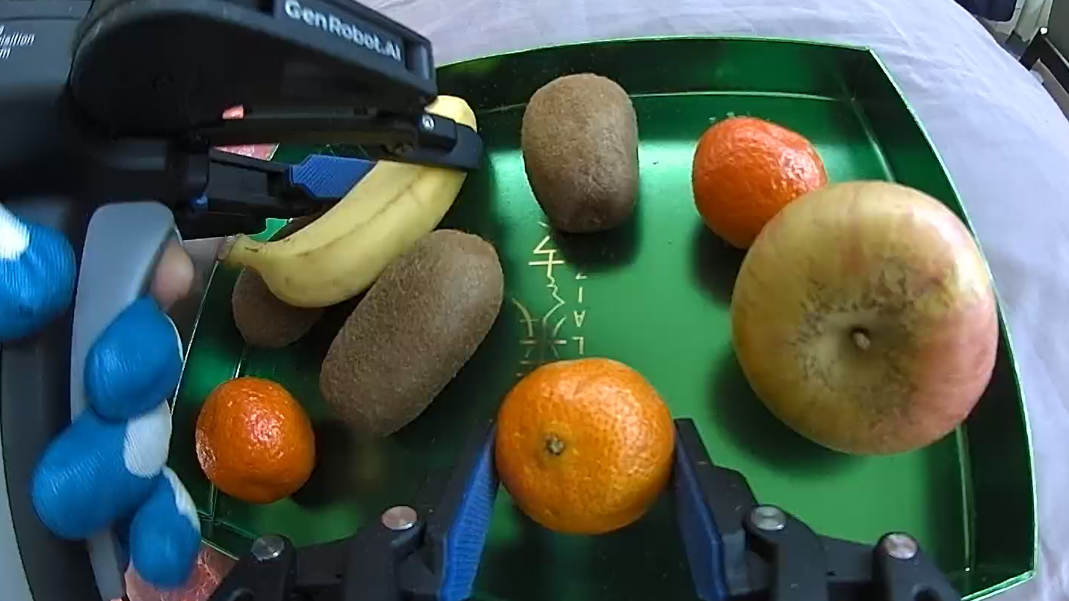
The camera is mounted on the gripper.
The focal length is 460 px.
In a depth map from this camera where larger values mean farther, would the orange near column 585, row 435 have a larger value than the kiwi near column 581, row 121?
no
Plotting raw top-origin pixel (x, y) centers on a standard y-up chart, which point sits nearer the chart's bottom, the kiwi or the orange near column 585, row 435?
the kiwi
